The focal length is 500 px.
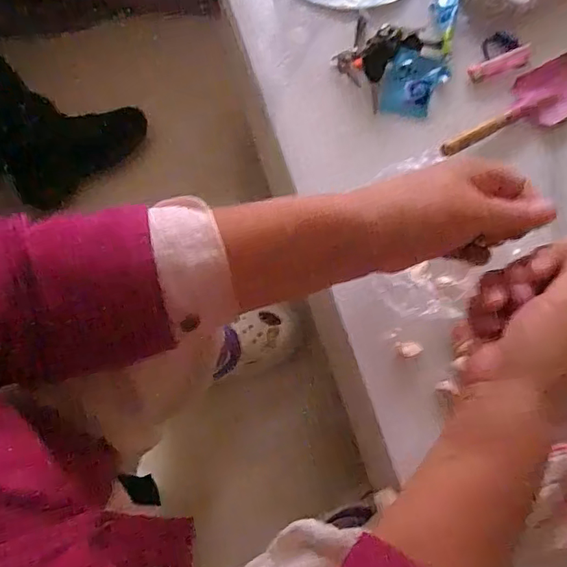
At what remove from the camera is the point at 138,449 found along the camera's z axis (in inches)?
17.08

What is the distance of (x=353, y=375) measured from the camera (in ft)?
2.575

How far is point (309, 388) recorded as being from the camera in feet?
2.623

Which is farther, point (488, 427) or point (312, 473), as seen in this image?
point (312, 473)

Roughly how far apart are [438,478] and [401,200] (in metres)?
0.173

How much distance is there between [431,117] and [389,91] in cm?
5.6

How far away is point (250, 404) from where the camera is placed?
81.1 centimetres

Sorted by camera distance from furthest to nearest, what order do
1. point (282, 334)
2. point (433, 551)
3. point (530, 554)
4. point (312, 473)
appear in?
point (282, 334) > point (312, 473) > point (530, 554) > point (433, 551)

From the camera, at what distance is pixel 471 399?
0.304 metres

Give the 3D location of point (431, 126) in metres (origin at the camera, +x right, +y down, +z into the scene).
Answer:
(0.168, -0.175, 0.577)

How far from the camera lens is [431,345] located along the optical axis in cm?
49.2

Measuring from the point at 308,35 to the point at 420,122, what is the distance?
0.169 meters

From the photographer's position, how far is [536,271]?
318mm

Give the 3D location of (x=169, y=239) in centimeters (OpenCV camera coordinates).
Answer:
(-7.2, -2.6, 31.6)

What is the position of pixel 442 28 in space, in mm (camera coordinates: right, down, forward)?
(184, -293, 599)

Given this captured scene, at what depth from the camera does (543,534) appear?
43.0cm

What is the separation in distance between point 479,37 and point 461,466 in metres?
0.514

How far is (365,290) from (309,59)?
290 millimetres

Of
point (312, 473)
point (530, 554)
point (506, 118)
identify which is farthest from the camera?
point (312, 473)

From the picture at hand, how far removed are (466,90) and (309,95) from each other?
0.590ft

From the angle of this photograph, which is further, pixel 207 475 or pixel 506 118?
pixel 207 475

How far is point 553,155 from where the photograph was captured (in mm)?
578

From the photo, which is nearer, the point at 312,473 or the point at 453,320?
the point at 453,320
